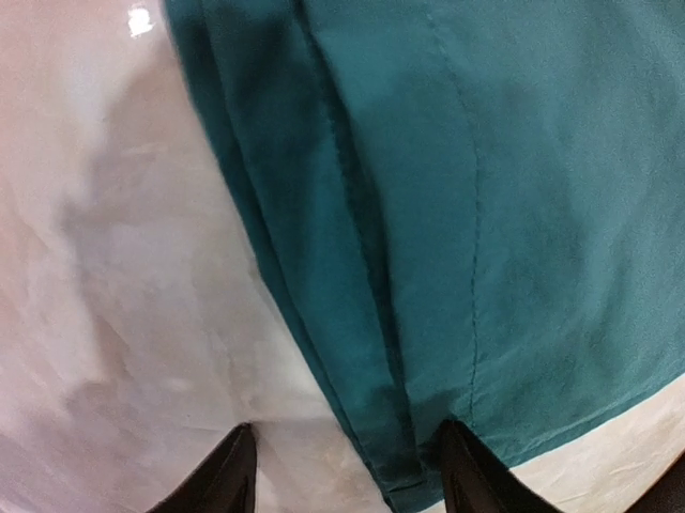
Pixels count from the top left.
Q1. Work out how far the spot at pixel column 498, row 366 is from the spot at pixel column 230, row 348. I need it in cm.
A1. 6.8

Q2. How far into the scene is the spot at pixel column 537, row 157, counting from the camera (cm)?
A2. 7.0

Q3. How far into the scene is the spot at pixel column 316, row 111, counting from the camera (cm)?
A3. 6.3

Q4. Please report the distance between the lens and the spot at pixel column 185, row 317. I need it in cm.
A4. 7.5

